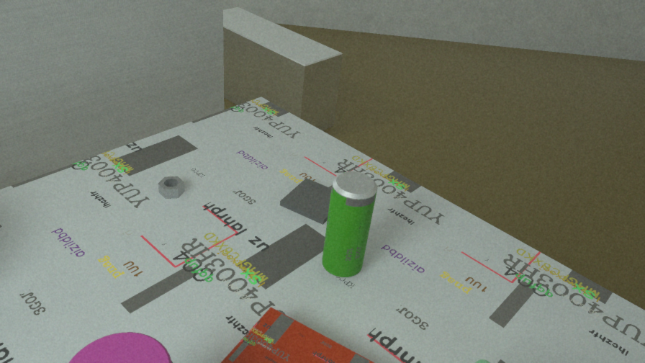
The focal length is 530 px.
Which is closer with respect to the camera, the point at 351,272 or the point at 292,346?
the point at 292,346

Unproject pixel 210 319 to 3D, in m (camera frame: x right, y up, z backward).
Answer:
(-0.127, -0.157, -0.604)

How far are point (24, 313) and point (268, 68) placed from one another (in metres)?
1.575

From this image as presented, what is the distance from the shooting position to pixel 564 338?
63.1 centimetres

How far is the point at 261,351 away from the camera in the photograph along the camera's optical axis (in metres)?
0.531

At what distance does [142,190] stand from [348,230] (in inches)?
13.31

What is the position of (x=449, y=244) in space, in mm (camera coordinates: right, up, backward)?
(180, -89, -751)

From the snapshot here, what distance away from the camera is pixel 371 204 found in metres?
0.614

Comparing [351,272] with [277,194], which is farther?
[277,194]

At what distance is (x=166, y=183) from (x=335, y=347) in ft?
1.248

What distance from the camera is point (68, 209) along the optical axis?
2.400 ft

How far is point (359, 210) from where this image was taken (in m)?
0.610

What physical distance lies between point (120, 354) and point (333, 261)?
1.009 ft

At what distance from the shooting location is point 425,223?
78.4 cm

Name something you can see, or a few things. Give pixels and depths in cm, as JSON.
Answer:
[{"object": "tile", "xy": [309, 200], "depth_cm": 78.9}, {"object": "nut", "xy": [171, 187], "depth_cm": 76.7}, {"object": "can", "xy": [348, 223], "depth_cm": 62.0}]

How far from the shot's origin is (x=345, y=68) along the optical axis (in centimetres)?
272.0

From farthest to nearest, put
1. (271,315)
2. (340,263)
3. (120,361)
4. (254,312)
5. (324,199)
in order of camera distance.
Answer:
(324,199), (340,263), (254,312), (271,315), (120,361)

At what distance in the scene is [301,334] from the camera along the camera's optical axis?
55.3 cm
